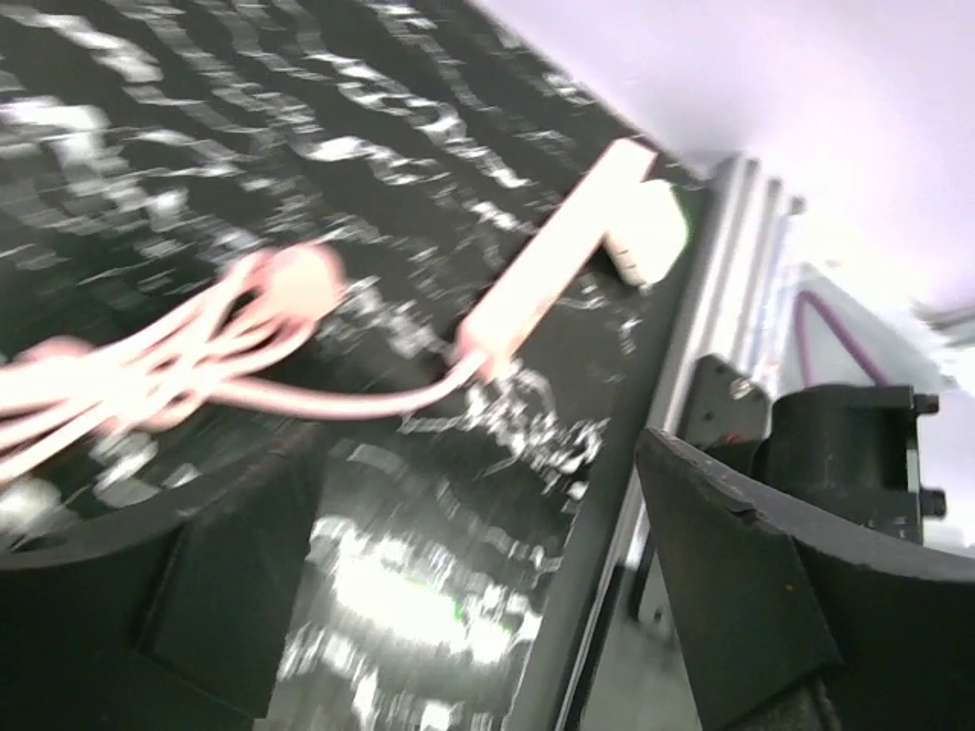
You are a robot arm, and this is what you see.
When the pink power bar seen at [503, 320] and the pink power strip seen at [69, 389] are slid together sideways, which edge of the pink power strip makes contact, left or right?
Right.

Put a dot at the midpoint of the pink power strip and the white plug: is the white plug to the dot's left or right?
Right.

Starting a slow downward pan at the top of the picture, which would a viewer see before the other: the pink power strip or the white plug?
The white plug.

